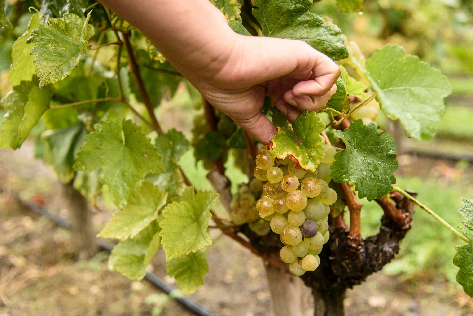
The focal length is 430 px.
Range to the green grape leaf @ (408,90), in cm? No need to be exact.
Approximately 37 cm
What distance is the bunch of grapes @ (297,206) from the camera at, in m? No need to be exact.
Approximately 0.40 m
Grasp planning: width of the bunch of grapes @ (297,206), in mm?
Approximately 76 mm
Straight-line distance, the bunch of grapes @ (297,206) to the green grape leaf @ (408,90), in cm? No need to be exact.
Approximately 14 cm
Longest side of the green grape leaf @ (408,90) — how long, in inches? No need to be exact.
Approximately 3 in
